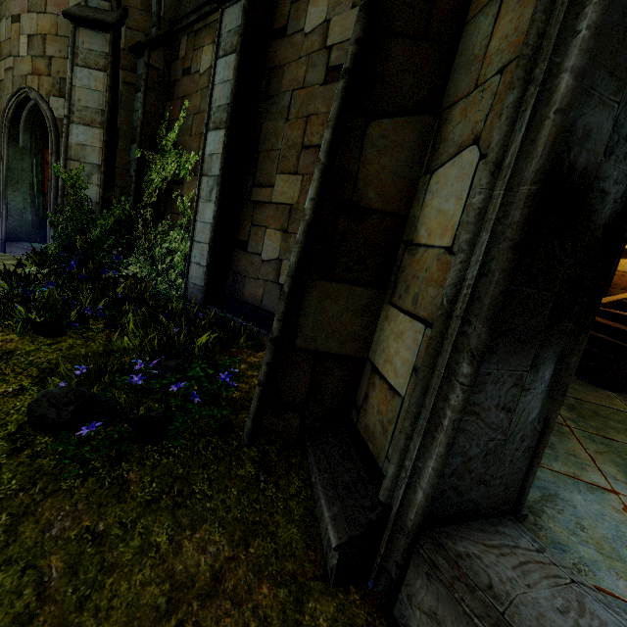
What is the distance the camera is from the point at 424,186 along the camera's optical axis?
2.04 m

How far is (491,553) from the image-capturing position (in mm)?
1543

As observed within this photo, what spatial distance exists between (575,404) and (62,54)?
1221cm

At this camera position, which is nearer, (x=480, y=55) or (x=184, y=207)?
(x=480, y=55)

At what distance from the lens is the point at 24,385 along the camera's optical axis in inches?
101

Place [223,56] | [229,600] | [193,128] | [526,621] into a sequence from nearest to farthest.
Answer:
[526,621]
[229,600]
[223,56]
[193,128]

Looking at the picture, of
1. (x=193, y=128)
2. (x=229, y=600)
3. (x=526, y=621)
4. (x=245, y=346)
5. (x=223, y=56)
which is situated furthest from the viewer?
(x=193, y=128)

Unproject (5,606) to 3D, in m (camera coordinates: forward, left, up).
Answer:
(1.31, 1.28, -1.22)

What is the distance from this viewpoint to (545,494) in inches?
94.9

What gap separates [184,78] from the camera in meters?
7.09

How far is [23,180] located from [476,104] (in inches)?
445

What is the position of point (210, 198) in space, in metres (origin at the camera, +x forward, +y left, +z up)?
(5.49, 1.81, 2.02)

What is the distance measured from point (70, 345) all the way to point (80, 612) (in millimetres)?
2776

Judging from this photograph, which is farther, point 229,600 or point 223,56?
point 223,56

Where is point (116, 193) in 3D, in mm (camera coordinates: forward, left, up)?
(7770, 4892, 2974)

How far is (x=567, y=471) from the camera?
274cm

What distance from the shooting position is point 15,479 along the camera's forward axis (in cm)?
176

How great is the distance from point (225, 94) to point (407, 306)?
520cm

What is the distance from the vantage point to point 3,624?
126 centimetres

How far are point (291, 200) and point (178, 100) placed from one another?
4.78m

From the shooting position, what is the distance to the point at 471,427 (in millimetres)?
1503

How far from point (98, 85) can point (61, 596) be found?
9.04 meters
